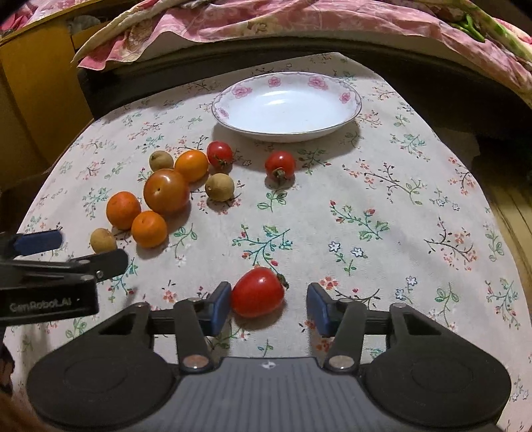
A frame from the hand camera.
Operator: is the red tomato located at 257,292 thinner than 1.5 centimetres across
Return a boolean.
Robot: False
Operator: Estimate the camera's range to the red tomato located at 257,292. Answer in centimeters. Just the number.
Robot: 13.2
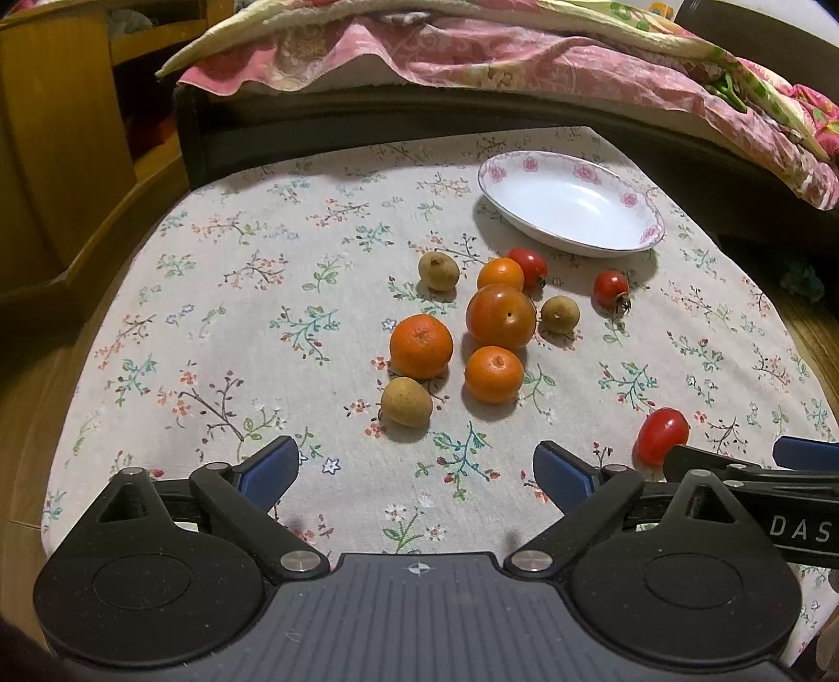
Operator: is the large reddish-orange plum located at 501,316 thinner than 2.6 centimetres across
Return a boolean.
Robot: False
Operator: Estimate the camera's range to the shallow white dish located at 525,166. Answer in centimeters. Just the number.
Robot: 37.7
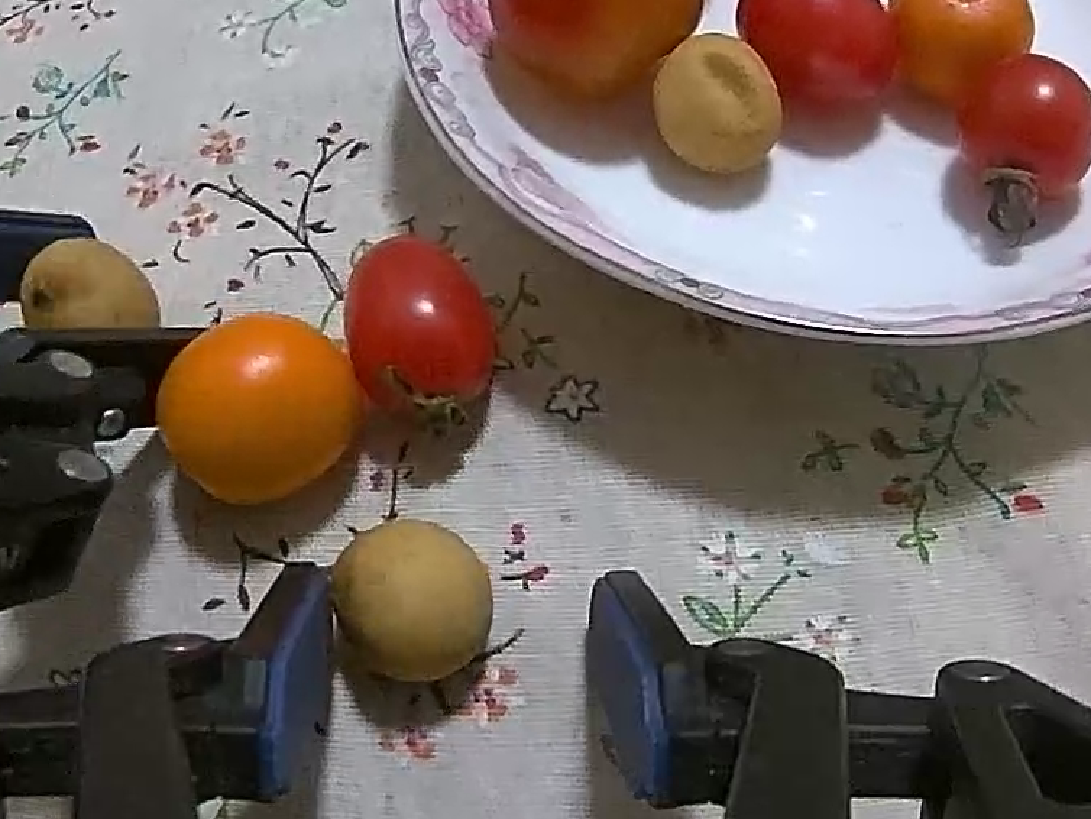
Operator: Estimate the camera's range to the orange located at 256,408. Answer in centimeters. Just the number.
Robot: 17.5
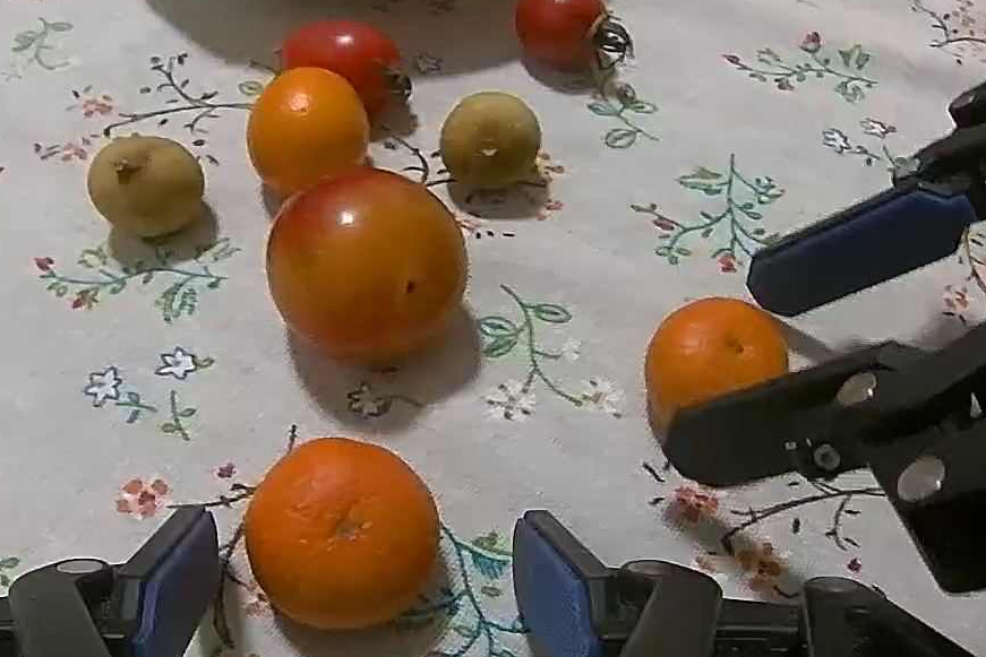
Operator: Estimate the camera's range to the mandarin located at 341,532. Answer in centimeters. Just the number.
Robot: 13.5
